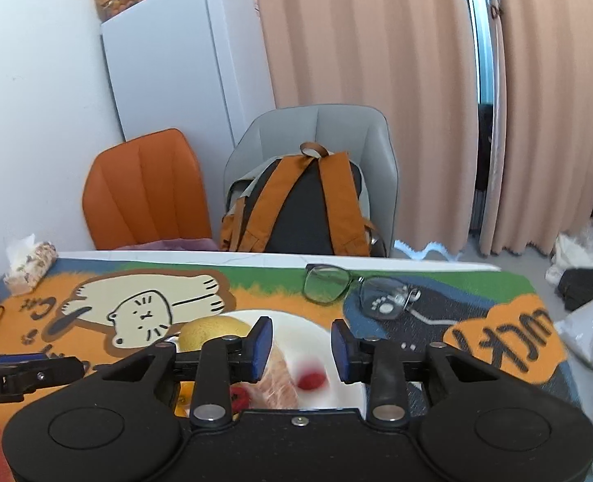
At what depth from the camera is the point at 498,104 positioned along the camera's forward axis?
1055mm

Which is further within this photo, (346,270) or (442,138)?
(442,138)

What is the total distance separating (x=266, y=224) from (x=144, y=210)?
0.61m

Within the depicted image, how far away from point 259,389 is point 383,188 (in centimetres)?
52.3

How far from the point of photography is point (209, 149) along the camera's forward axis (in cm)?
102.0

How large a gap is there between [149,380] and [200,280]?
14.67 inches

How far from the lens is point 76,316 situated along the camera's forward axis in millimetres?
382

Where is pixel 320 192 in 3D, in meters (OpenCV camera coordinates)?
(0.050, -0.104, 0.648)

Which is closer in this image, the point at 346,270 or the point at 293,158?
the point at 346,270

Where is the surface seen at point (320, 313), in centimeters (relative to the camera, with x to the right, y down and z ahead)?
(2.6, 8.1, 33.6)

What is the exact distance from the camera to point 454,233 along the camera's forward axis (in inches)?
57.18

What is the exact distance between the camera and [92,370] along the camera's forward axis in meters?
0.29

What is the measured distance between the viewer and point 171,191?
0.99 m

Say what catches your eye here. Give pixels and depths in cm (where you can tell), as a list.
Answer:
- peeled segment (279, 384): 22.1 cm
- blurred red fruit (312, 380): 24.0 cm
- pear (209, 330)
- plate (303, 329): 26.9 cm

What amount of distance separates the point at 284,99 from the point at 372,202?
928mm

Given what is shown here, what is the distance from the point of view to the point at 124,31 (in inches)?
31.72

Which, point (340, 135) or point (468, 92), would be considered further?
point (468, 92)

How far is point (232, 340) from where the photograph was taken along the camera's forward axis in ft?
0.32
